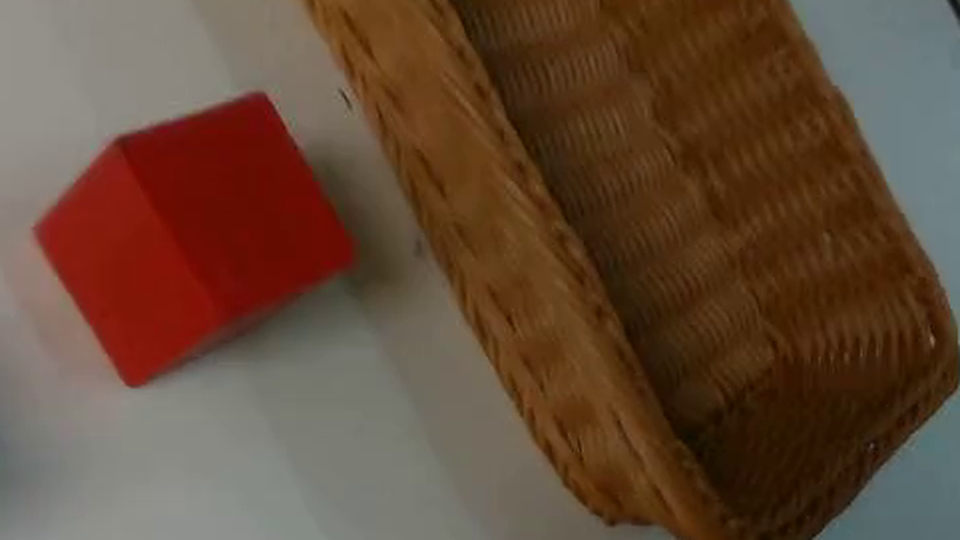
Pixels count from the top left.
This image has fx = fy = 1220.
What's the grasp width for the red cube at <200, 222>? 0.068 m
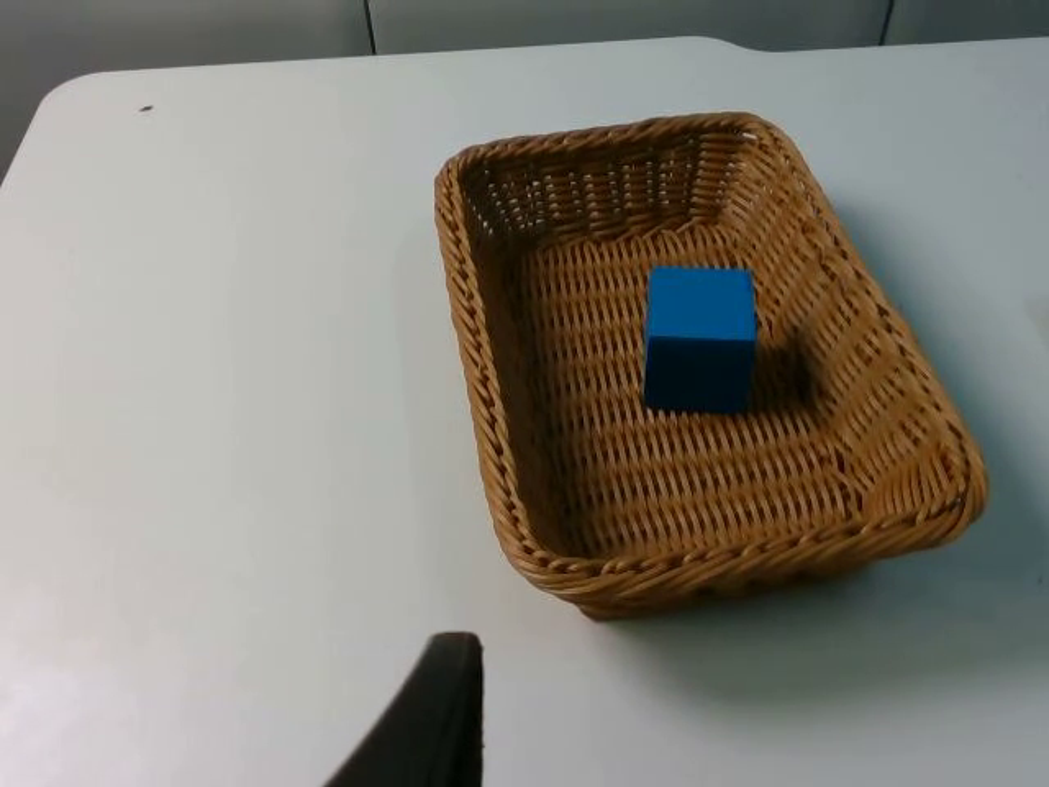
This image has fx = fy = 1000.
What's the grasp width for the whole blue cube at <700, 327>? 0.050 m
